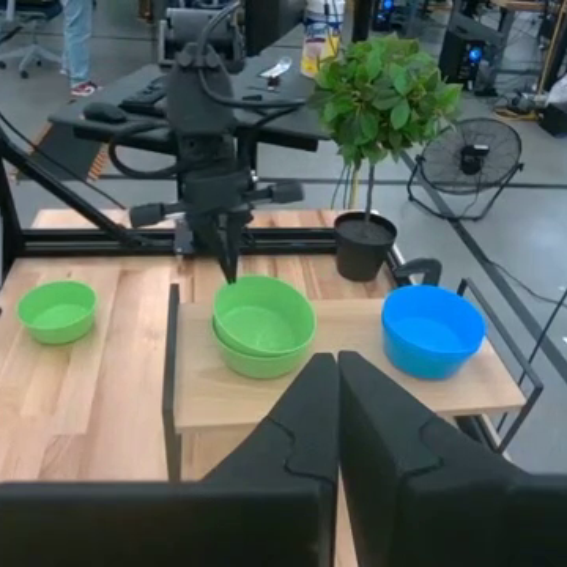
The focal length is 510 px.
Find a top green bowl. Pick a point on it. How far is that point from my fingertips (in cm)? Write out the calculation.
Where the fingertips would meet: pixel (338, 373), depth: about 10.9 cm
Top green bowl: pixel (263, 312), depth: about 63.2 cm
Forward = object depth - fingertip depth = 63.2 - 10.9 = 52.3 cm
Right of the fingertips: about -4.1 cm
Down from the fingertips: about 1.4 cm
Total distance = sqrt(forward^2 + right^2 + down^2) = sqrt(52.3^2 + (-4.1)^2 + 1.4^2) = 52.5 cm
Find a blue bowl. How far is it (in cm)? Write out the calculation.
Position in the image: (435, 323)
Edge pixels: (385, 332), (485, 332)
Span in pixels = 485 - 385 = 100 px
Real span: about 11.4 cm
Depth = focal length * real span / span in pixels = 510 * 11.4 / 100 = 58.1 cm
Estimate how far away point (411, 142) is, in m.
0.757
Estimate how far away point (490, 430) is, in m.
0.620
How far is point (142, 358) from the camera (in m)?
0.776
